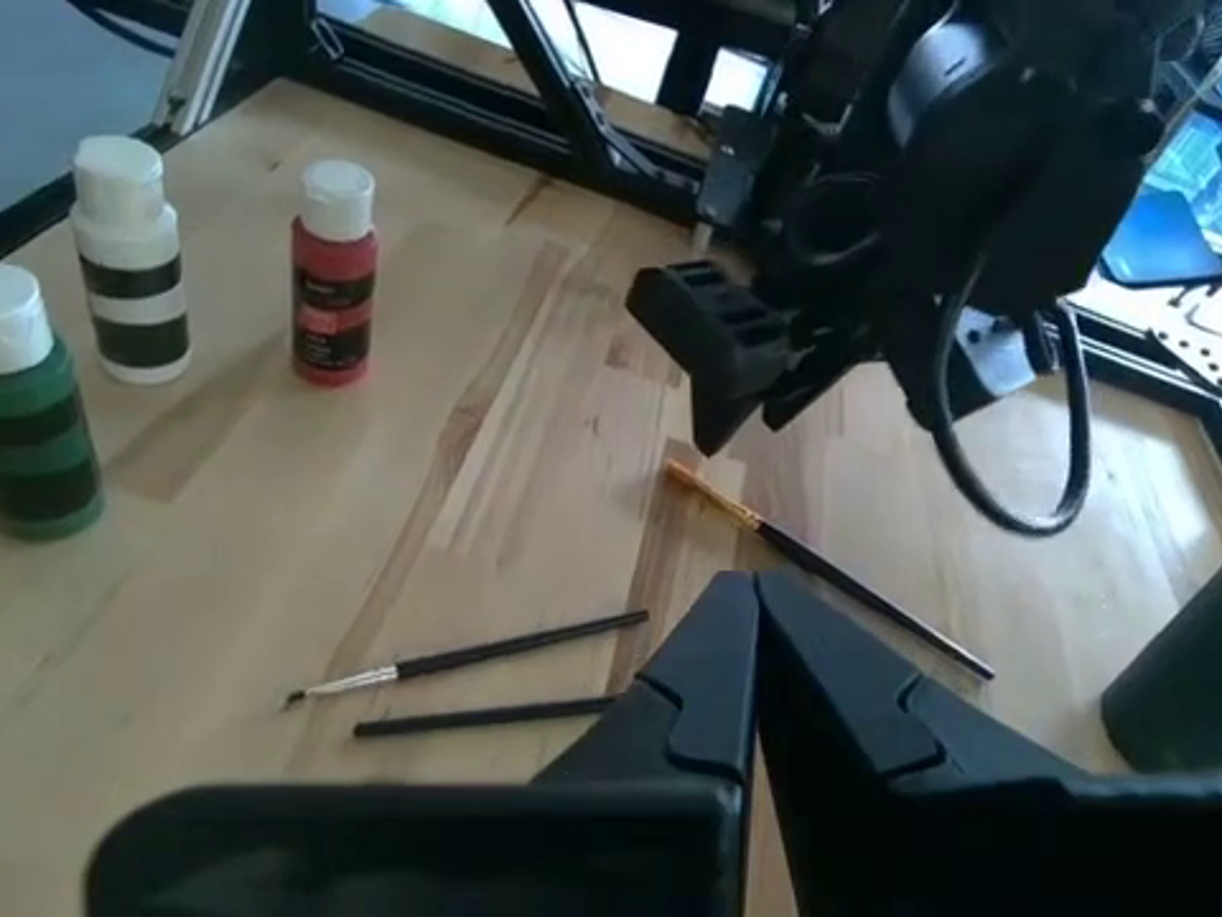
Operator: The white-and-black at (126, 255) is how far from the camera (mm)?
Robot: about 304 millimetres
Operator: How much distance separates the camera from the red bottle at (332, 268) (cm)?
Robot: about 33.7 centimetres
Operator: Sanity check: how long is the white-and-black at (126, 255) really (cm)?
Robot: about 10.0 centimetres
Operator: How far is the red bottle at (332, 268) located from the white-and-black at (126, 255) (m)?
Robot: about 0.072 metres
